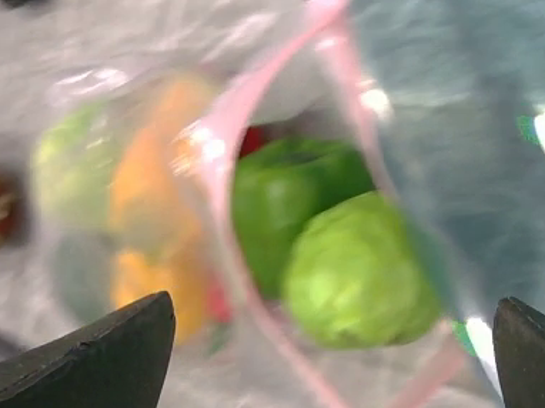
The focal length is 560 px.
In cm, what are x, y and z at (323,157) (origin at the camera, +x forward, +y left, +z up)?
(29.6, -2.7, 2.4)

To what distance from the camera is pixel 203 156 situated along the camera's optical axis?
6.57 inches

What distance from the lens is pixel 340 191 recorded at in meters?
0.288

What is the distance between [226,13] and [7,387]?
13.70 inches

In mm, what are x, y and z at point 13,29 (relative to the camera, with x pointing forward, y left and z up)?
(583, 246, 167)

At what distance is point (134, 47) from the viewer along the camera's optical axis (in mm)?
465

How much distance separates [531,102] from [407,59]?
0.075 meters

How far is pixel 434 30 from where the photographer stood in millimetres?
297

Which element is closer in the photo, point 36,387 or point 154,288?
point 36,387

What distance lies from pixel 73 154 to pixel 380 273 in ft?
0.734

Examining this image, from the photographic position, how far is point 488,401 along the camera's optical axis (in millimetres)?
279

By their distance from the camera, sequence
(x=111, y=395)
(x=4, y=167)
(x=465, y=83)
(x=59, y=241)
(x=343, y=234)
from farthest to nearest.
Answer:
(x=4, y=167), (x=59, y=241), (x=465, y=83), (x=343, y=234), (x=111, y=395)

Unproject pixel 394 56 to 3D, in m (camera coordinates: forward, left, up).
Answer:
(0.314, -0.069, 0.083)

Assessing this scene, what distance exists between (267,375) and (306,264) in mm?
167

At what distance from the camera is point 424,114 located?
0.302 metres

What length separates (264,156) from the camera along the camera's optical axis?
308 mm

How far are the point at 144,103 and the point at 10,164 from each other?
1.084 feet

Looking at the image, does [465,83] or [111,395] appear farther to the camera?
[465,83]

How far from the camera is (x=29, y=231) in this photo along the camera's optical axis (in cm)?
58.0

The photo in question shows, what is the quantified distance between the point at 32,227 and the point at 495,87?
465 mm

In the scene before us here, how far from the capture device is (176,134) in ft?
1.022

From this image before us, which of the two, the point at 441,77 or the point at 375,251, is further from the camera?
the point at 441,77

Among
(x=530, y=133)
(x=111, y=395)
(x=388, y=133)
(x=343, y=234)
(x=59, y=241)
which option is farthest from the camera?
(x=59, y=241)
